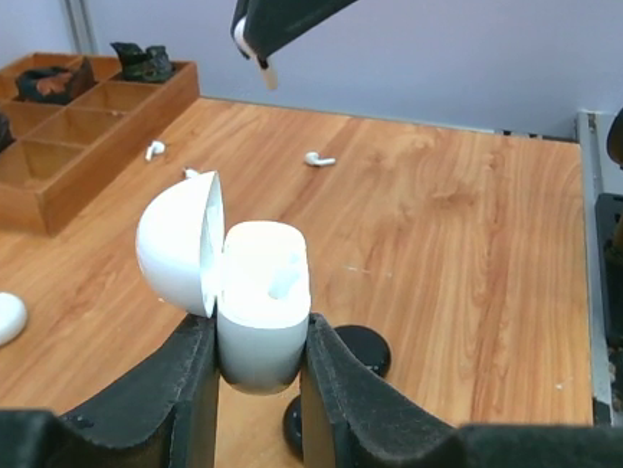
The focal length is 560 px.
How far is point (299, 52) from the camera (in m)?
0.78
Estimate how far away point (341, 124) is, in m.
0.68
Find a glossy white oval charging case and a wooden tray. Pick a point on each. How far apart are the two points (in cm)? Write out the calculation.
Glossy white oval charging case: at (246, 274), depth: about 12.6 cm
Wooden tray: at (74, 147), depth: about 55.9 cm
Difference across the image: about 21.4 cm
Depth difference = 55.9 - 12.6 = 43.3 cm
Distance = sqrt(difference across the image^2 + depth difference^2) = sqrt(21.4^2 + 43.3^2) = 48.3 cm
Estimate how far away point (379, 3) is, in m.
0.70
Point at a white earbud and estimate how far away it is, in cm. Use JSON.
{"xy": [310, 157], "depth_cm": 60.6}
